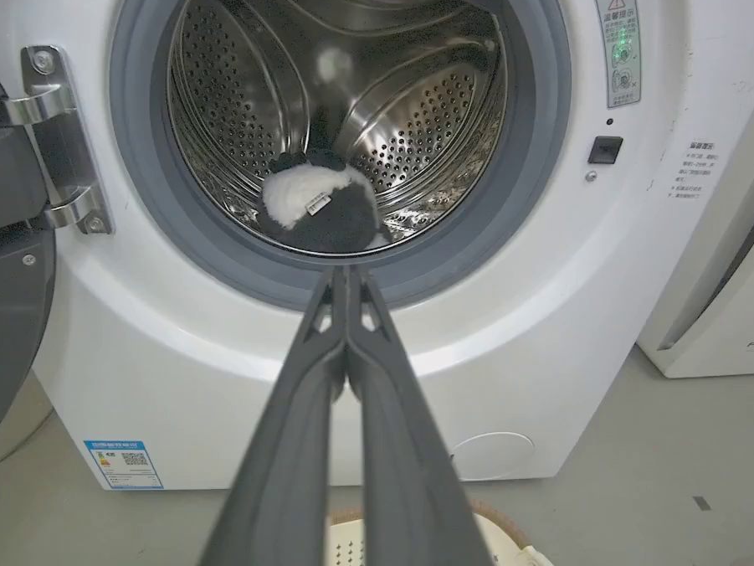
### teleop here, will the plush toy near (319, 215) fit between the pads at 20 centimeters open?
Yes.

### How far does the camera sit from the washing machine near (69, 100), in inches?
11.1 inches.

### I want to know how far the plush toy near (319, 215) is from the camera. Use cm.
45.7 centimeters.

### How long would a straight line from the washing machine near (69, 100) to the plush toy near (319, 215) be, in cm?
24.6 centimeters.

